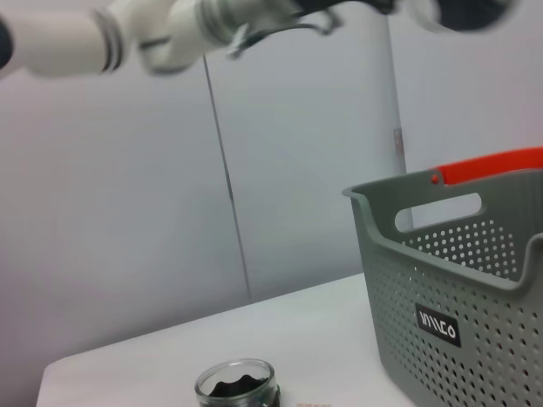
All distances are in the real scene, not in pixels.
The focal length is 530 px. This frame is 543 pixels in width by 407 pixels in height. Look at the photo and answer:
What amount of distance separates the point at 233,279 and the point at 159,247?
0.133m

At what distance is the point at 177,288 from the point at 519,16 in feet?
2.017

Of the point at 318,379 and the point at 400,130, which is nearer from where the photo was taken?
the point at 318,379

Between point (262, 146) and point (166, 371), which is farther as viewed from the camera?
point (262, 146)

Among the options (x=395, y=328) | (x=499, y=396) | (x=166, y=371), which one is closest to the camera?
(x=499, y=396)

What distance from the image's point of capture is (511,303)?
1.063ft

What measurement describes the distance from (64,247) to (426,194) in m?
0.531

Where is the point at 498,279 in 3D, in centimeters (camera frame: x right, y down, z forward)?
(14.2, 4.7, 33.0)

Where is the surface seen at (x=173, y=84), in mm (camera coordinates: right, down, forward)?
(-149, -181, 809)

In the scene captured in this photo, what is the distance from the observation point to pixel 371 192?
0.560 m

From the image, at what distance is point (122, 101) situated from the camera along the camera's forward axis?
0.794 meters

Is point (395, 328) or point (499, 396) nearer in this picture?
point (499, 396)

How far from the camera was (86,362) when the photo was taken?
0.748 meters

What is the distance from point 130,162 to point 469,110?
49.7cm

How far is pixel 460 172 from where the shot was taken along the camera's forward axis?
59.6cm

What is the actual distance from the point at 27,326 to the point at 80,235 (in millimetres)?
153

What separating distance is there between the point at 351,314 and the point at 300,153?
282 millimetres

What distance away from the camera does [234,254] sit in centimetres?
87.6

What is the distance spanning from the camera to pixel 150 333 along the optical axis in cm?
80.2

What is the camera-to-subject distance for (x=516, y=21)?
24.18 inches

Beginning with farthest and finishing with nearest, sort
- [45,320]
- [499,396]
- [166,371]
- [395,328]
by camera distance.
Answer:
1. [45,320]
2. [166,371]
3. [395,328]
4. [499,396]

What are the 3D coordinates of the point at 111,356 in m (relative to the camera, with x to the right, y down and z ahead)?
(-0.223, 0.215, 0.748)

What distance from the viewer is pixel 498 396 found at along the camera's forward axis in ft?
1.180
